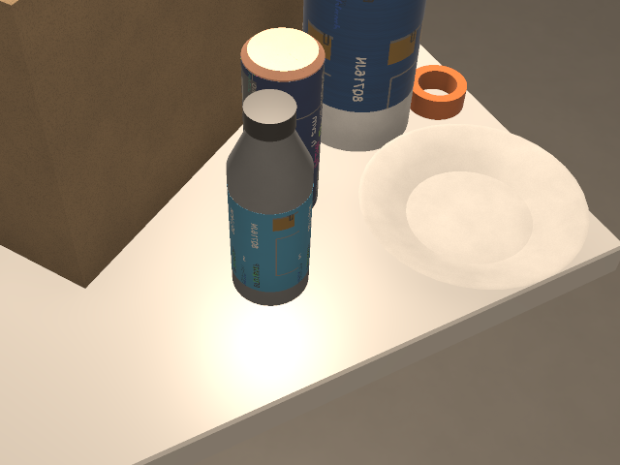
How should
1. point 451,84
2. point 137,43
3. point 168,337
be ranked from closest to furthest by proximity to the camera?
point 137,43, point 168,337, point 451,84

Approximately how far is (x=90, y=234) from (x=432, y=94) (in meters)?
0.299

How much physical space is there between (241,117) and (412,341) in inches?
9.38

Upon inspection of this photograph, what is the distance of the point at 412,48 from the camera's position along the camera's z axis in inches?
24.70

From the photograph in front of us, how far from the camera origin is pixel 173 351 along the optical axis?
0.550m

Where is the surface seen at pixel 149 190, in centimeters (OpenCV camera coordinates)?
(-11.2, -2.9, 60.5)

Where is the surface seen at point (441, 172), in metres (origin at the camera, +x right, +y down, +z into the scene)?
(0.100, -0.045, 0.660)

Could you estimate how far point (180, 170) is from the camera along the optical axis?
634mm

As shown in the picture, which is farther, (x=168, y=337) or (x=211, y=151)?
(x=211, y=151)

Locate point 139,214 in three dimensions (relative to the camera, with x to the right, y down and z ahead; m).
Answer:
(-0.119, -0.012, 0.605)

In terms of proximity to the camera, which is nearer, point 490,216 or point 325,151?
point 490,216

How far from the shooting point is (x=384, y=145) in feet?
2.144

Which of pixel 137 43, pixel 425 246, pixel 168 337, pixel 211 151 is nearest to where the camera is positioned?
pixel 137 43

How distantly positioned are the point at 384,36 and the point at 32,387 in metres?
0.327

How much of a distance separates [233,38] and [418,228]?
19.0cm

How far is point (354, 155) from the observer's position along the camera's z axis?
676 millimetres

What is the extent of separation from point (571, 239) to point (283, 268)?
204 mm

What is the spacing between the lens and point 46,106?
470 mm

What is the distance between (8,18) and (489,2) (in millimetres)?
1648

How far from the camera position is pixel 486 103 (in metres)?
1.693

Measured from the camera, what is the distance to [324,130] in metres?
0.673

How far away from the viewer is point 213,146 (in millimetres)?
666

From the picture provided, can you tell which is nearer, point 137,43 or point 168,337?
point 137,43
